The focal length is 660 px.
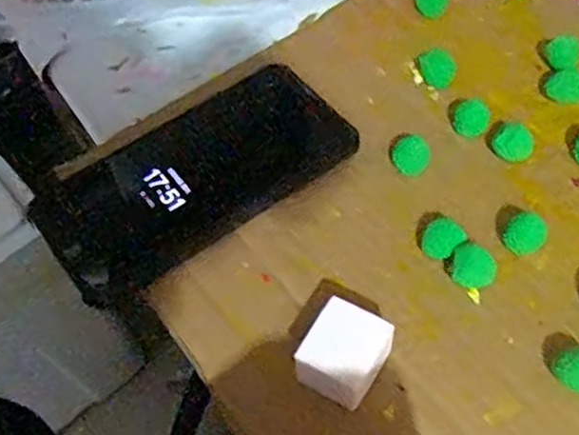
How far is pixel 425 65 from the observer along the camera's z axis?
0.385m

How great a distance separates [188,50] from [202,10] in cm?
3.7

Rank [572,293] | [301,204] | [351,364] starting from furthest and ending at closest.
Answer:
1. [301,204]
2. [572,293]
3. [351,364]

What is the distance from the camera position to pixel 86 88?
40.8cm

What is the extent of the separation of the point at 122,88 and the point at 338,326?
21.5 cm

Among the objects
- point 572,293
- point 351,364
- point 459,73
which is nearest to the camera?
point 351,364

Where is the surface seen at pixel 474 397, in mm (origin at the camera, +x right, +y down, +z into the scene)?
(80, 78, 278)

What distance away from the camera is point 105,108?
1.303 ft

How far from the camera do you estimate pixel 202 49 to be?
421 mm

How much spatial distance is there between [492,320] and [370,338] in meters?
0.065

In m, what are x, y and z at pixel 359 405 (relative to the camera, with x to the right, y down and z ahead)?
(0.031, 0.082, 0.281)

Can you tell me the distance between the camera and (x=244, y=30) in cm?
42.3

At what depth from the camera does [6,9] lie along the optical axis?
0.439m

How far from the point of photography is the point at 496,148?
345mm

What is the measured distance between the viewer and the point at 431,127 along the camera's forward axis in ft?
1.209

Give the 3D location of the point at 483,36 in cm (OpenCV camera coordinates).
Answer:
(11.6, -10.7, 40.1)

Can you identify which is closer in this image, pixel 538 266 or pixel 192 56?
pixel 538 266

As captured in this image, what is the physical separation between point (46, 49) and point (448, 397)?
31.5cm

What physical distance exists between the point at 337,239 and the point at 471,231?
0.067 meters

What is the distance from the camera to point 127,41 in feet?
1.391

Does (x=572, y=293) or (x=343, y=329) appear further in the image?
(x=572, y=293)

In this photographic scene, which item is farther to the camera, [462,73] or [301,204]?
[462,73]

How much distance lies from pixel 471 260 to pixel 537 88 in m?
0.130
